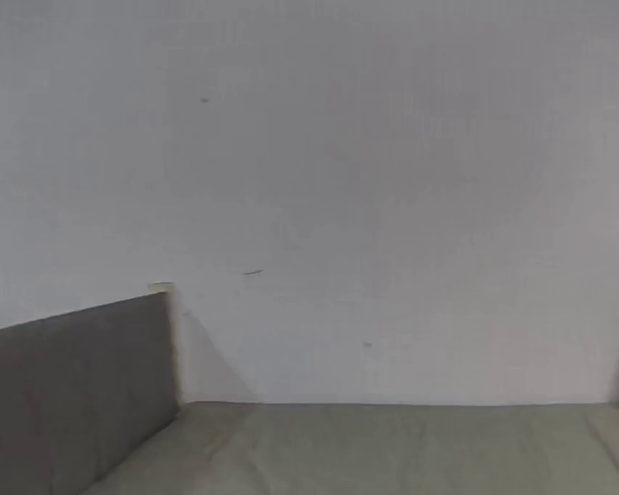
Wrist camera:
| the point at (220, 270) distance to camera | 120.4 cm |
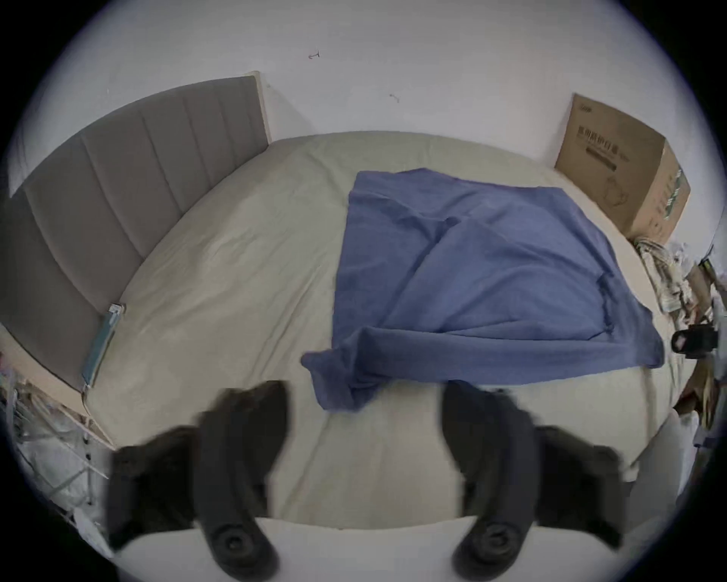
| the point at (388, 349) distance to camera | 17.2 cm |
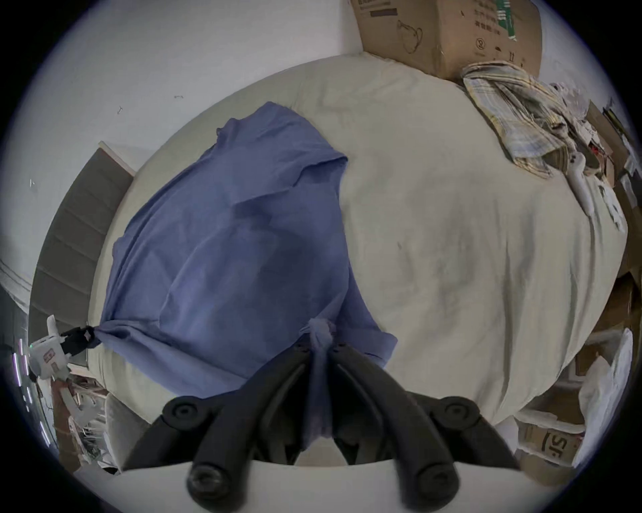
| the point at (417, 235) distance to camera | 14.8 cm |
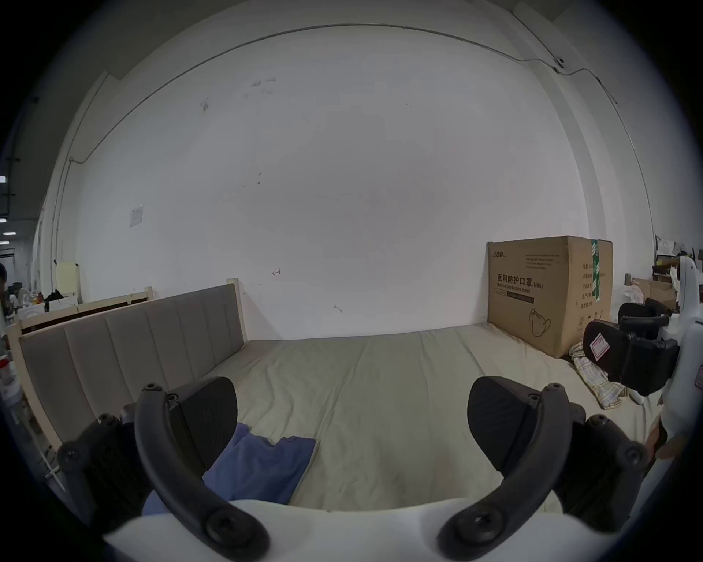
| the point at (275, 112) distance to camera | 101.2 cm |
